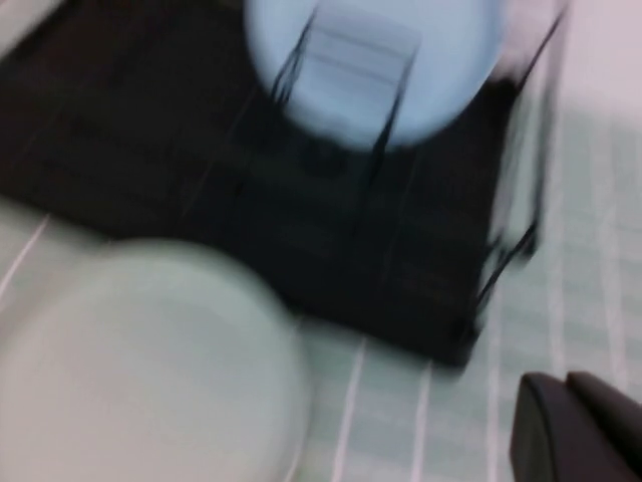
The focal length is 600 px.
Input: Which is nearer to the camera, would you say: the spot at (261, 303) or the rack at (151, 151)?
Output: spot at (261, 303)
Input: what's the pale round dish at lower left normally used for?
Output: Serving or holding food
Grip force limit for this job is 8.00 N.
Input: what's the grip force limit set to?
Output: 8.00 N
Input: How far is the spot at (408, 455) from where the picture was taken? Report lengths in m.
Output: 0.382
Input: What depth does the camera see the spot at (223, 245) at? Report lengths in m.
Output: 0.440
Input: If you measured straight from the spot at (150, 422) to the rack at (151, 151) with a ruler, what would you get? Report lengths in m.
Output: 0.220
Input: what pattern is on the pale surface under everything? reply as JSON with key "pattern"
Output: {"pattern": "stripes"}
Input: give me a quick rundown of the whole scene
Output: A black rack or tray with thin dark wires sits on a pale striped surface. A light blue round dish is at the top and a pale whitish-green round dish is at the lower left. The view is blurry, and a dark gripper part shows at the lower right.
